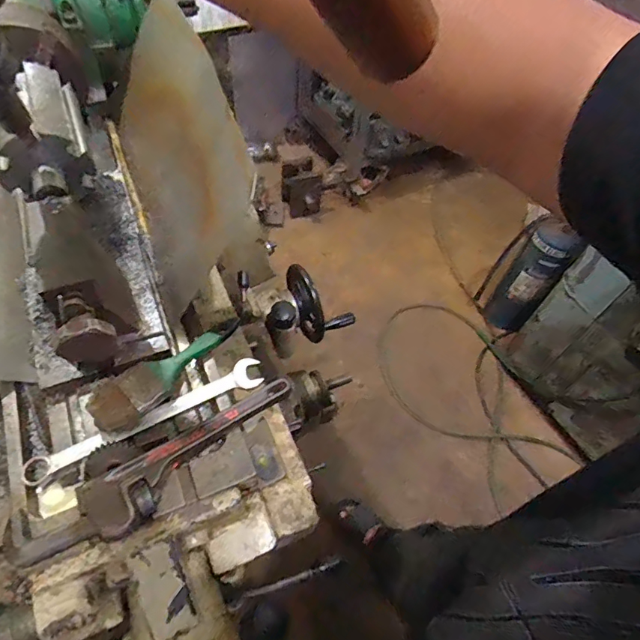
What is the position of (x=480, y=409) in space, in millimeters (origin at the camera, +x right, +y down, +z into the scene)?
(652, 363, 1875)

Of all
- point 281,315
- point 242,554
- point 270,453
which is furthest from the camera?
point 281,315

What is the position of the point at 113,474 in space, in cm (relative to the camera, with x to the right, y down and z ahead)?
(-22.3, 16.7, 50.0)

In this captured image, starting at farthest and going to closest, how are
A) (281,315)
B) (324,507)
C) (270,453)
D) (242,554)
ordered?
1. (324,507)
2. (281,315)
3. (270,453)
4. (242,554)

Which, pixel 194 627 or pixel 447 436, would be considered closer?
pixel 194 627

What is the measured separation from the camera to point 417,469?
1653 millimetres

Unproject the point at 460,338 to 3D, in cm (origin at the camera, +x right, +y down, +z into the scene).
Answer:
(61.4, 8.0, 202.2)

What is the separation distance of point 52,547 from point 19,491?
0.293 ft

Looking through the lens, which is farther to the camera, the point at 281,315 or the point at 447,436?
the point at 447,436

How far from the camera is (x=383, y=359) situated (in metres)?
1.949

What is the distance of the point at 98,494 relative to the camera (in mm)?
484

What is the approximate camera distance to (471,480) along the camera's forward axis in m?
1.641

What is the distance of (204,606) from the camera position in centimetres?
51.7

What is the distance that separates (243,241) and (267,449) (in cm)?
49.7

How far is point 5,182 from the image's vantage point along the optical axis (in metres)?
0.598

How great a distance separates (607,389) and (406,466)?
2.357ft

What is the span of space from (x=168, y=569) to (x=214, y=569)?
0.220 feet

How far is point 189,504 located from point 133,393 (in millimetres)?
144

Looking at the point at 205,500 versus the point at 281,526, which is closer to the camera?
the point at 205,500

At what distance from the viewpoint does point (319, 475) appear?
158.2cm

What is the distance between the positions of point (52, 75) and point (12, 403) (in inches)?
18.41

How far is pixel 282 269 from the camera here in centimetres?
242.8

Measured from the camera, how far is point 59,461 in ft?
1.724
